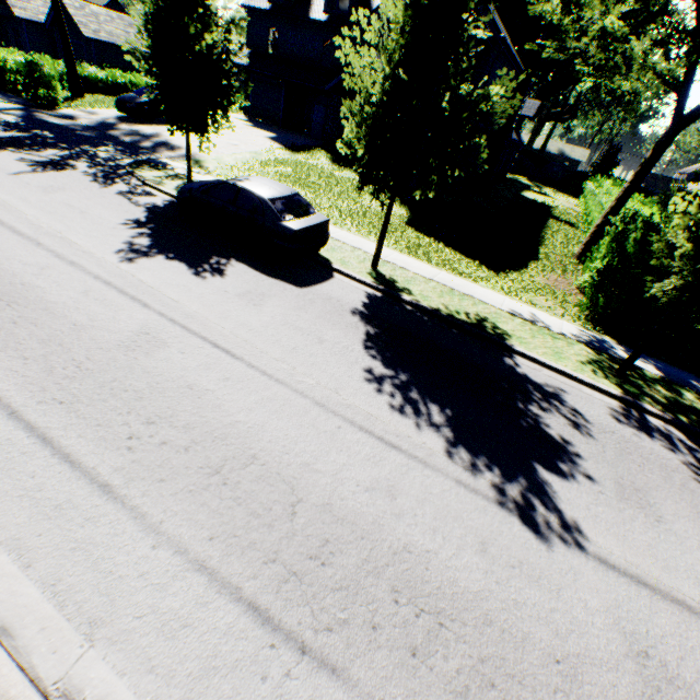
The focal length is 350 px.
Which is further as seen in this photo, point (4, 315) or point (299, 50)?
point (299, 50)

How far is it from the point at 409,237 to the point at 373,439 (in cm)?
1089

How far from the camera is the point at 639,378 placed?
8.73 metres

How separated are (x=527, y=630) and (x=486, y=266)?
12.2 m

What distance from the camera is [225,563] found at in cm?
359

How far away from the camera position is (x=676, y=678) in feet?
12.0

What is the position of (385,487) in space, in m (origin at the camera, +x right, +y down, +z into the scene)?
(0.48, 1.86, 4.73)

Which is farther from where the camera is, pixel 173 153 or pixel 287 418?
pixel 173 153

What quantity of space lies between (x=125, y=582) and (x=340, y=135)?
27.2m

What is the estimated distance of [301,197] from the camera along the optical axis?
33.0 ft

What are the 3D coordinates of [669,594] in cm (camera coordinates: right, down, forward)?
(401, 306, 439)

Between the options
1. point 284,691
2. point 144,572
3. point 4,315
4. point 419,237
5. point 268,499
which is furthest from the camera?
point 419,237

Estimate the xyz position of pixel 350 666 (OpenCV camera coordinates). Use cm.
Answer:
(0, 286, 316)

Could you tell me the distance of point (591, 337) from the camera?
1020cm

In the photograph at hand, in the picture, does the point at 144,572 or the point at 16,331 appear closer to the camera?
the point at 144,572

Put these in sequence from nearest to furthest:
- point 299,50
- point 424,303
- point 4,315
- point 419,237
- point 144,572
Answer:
point 144,572 < point 4,315 < point 424,303 < point 419,237 < point 299,50

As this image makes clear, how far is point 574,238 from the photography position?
18312 mm

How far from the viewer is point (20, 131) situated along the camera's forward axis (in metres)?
14.5

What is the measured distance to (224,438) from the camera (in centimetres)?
479

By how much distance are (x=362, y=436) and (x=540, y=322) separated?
7.63m

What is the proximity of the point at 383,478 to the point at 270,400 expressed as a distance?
2.09m

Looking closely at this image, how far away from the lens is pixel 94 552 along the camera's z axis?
3.43 meters

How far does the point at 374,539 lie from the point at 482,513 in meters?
1.63
